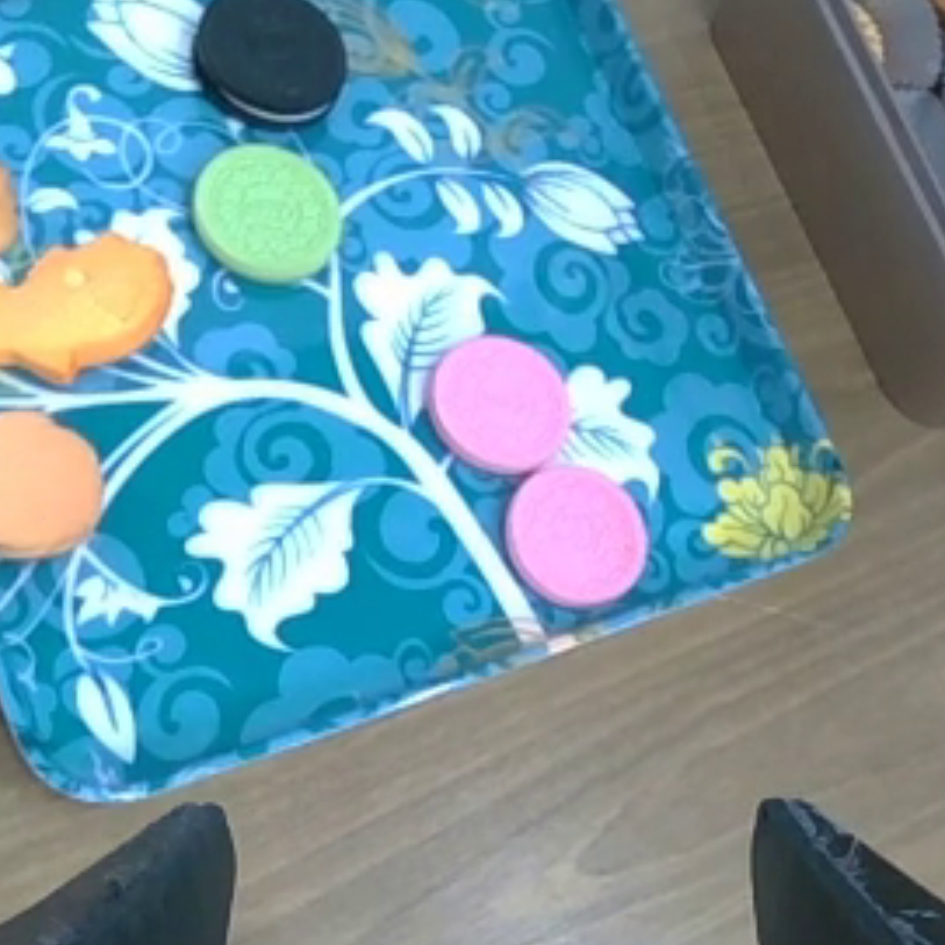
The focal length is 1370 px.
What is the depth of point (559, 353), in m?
0.429
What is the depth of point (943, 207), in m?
0.431
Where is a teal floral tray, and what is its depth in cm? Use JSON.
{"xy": [294, 577], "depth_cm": 37.9}
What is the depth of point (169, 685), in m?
0.360
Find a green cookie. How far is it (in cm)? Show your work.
Location: (263, 207)
Edges: (193, 216), (339, 216)
Size in pixels = 339 − 193 = 146 px
Actual size ≈ 4.3 cm
Depth = focal length × actual size ÷ size in pixels = 1370 × 4.3 ÷ 146 = 40.3 cm
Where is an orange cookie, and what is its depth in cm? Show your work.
Location: (85, 305)
Edges: (42, 260), (80, 372)
Size in pixels = √((80 − 42)² + (372 − 260)²) = 118 px
Actual size ≈ 3.3 cm
Depth = focal length × actual size ÷ size in pixels = 1370 × 3.3 ÷ 118 = 38.3 cm
